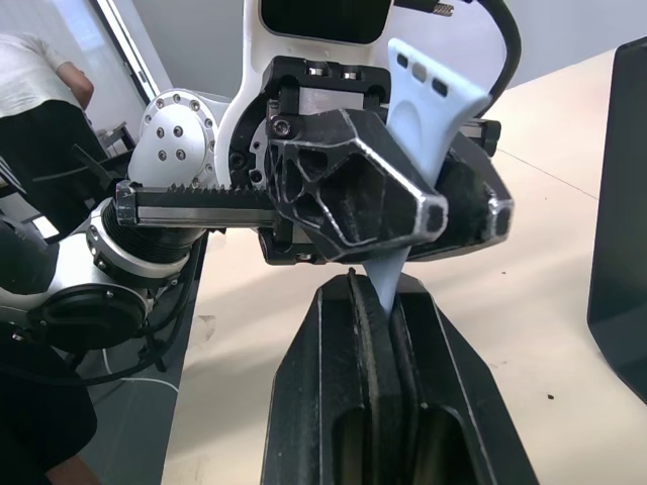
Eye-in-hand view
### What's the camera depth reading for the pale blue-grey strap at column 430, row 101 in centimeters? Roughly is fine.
6 cm

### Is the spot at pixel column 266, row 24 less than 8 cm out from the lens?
no

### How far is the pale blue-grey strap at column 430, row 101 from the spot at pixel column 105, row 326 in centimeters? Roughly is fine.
26 cm

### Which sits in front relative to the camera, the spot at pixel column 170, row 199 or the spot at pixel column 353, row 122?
the spot at pixel column 353, row 122

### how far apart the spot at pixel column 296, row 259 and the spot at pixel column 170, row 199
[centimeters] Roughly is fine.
4 cm

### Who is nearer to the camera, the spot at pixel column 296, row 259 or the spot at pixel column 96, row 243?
the spot at pixel column 296, row 259

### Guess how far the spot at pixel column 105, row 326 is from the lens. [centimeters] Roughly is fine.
26 cm

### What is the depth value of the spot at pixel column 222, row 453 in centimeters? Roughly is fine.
26 cm

